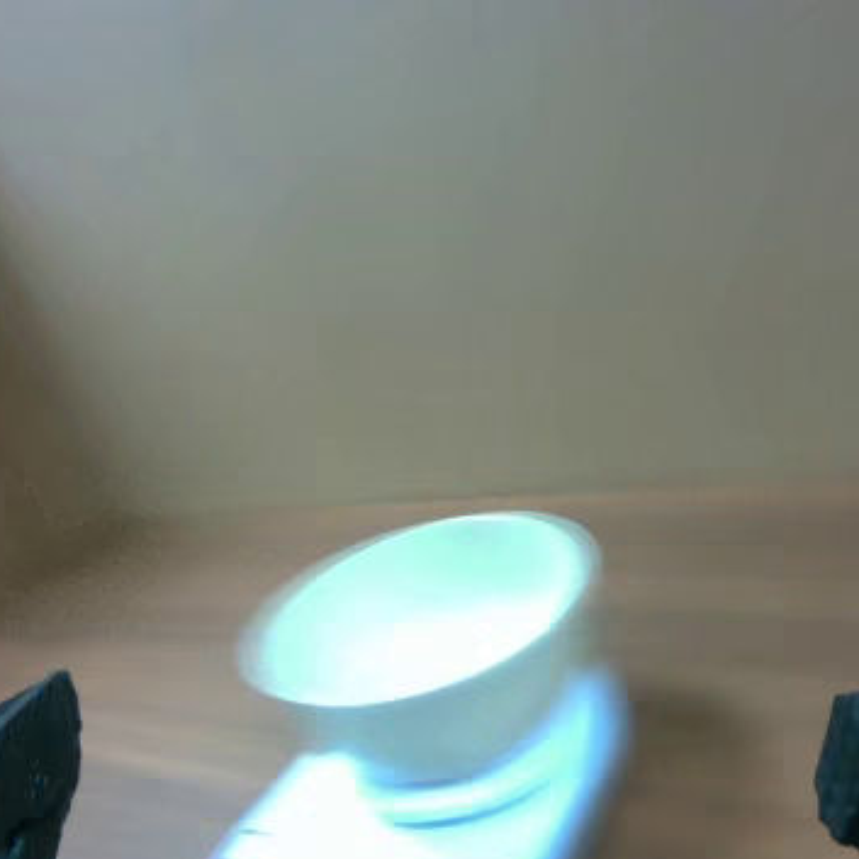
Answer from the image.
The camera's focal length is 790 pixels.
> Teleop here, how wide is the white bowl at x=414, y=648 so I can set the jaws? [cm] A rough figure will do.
14 centimetres
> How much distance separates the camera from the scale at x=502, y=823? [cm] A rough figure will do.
34 centimetres
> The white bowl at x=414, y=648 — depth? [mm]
453 millimetres
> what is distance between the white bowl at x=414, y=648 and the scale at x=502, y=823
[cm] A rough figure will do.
13 centimetres
